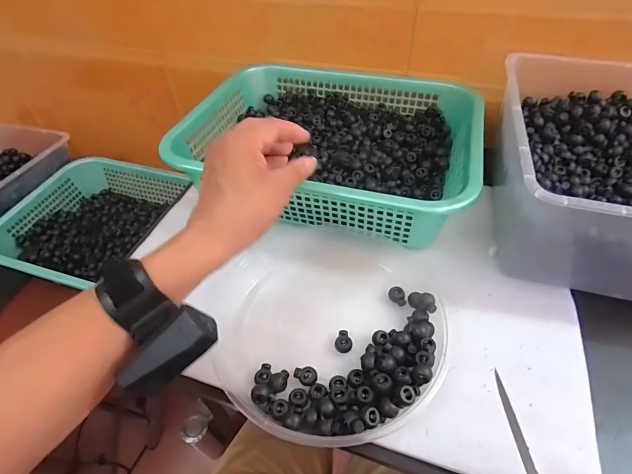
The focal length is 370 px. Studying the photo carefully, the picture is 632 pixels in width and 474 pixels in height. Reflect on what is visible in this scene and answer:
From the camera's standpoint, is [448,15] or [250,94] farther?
[250,94]

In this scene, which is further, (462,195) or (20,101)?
(20,101)

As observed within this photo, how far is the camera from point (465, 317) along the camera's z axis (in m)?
0.400

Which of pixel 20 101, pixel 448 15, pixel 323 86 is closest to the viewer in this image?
pixel 448 15

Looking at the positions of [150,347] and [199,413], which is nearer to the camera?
[150,347]

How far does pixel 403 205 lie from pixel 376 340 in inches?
5.57

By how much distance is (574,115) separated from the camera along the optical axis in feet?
1.571

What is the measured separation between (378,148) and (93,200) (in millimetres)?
647

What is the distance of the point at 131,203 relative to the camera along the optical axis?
81.5 centimetres

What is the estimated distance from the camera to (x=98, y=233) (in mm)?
746

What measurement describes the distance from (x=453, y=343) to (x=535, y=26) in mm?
482

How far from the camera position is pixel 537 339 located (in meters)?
0.374

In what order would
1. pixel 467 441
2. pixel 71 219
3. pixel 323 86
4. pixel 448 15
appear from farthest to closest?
pixel 71 219
pixel 323 86
pixel 448 15
pixel 467 441

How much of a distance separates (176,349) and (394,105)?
1.622 ft

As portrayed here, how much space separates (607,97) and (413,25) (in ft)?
0.908

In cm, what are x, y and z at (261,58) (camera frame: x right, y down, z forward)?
(-10.0, -32.6, 67.3)

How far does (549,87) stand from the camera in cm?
50.1

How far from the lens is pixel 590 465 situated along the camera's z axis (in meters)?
0.294

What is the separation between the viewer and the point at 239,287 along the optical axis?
430 millimetres

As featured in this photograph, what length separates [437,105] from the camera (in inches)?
22.26

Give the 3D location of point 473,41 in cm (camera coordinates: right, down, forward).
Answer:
(24.1, -29.9, 56.1)

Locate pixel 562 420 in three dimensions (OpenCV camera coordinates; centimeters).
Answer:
(21.5, 15.9, 32.0)

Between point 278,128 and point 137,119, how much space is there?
1.008 metres
